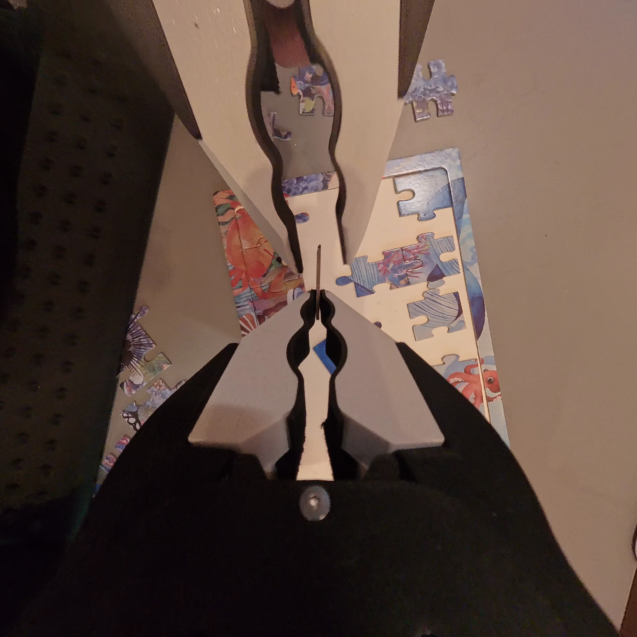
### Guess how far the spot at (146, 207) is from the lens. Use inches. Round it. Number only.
9

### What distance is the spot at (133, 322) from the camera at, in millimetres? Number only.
231

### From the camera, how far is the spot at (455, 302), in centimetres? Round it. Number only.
24

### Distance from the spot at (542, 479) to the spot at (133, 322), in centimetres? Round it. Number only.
39

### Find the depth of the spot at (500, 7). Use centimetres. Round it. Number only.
23

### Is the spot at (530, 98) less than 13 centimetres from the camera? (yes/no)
no

